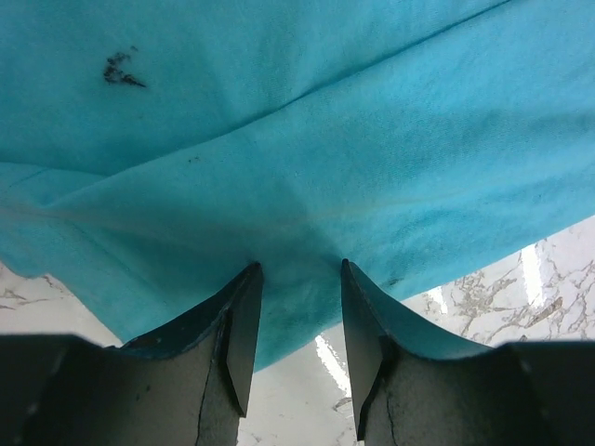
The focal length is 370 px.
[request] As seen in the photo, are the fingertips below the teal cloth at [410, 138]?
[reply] yes
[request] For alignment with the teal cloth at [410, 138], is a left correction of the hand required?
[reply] no
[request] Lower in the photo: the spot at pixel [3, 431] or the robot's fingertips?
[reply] the spot at pixel [3, 431]
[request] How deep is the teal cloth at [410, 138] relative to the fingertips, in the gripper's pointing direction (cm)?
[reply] 3
